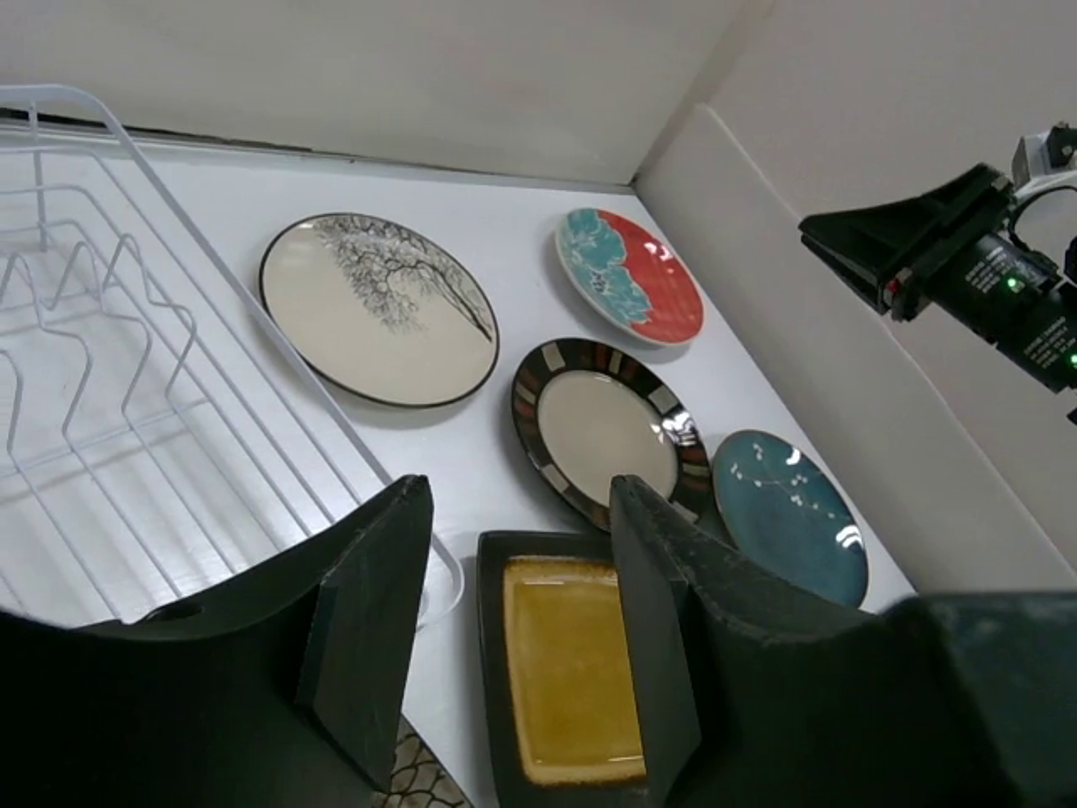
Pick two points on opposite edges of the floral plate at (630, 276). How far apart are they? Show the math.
Real size ~ 21.4 cm
Edge pixels: (568, 214), (693, 339)
Size in the image = sqrt((693 - 568)**2 + (339 - 214)**2) = 177 px
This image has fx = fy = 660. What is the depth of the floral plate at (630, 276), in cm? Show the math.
Distance = focal length * real size / size in the image = 660 * 21.4 / 177 = 79.8 cm
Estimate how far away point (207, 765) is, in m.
0.058
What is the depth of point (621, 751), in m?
0.447
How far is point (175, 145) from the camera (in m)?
0.577
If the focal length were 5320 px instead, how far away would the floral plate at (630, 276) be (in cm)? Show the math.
Distance = focal length * real size / size in the image = 5320 * 21.4 / 177 = 643.2 cm
